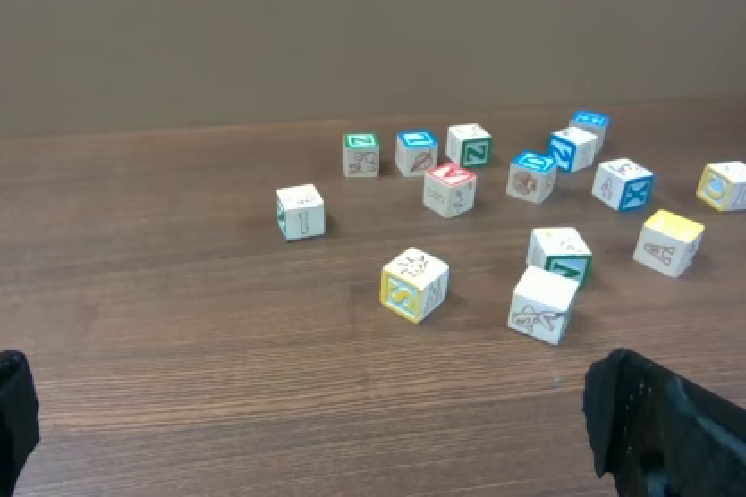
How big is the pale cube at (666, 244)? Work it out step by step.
Real size: about 4.0 cm
Opposite edges: (654, 269), (681, 216)
Size in pixels = sqrt((681 - 654)^2 + (269 - 216)^2) = 59 px
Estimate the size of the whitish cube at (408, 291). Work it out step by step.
Real size: about 4.1 cm
Opposite edges: (398, 313), (428, 253)
Size in pixels = sqrt((428 - 398)^2 + (313 - 253)^2) = 67 px
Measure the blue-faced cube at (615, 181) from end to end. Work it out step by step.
Real size: about 4.7 cm
Opposite edges: (597, 172), (650, 198)
Size in pixels = sqrt((650 - 597)^2 + (198 - 172)^2) = 59 px
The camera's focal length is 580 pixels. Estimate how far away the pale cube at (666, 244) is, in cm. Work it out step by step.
Distance from the camera = focal length * real size / size in pixels = 580 * 4.0 / 59 = 39.3 cm
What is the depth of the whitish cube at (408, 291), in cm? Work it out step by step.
Distance from the camera = focal length * real size / size in pixels = 580 * 4.1 / 67 = 35.5 cm
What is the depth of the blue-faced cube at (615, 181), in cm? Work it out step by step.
Distance from the camera = focal length * real size / size in pixels = 580 * 4.7 / 59 = 46.2 cm
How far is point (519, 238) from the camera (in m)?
0.43
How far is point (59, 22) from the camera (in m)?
0.56
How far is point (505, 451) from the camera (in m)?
0.28
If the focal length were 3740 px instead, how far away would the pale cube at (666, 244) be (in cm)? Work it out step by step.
Distance from the camera = focal length * real size / size in pixels = 3740 * 4.0 / 59 = 253.6 cm
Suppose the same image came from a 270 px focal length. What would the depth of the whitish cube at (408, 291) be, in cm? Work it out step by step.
Distance from the camera = focal length * real size / size in pixels = 270 * 4.1 / 67 = 16.5 cm
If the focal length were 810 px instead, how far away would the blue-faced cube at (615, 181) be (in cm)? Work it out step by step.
Distance from the camera = focal length * real size / size in pixels = 810 * 4.7 / 59 = 64.5 cm
